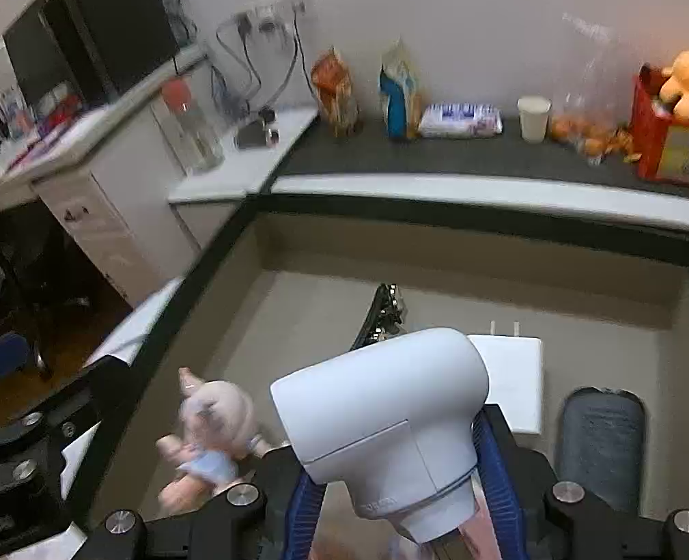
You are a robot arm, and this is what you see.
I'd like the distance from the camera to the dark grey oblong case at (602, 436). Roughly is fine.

Approximately 15cm.

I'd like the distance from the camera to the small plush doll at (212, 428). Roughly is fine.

Approximately 18cm.

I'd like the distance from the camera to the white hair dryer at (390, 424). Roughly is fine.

Approximately 9cm.

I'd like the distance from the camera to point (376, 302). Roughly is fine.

Approximately 24cm.

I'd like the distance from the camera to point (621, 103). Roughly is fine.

Approximately 79cm.

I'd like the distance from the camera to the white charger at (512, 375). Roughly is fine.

Approximately 18cm.

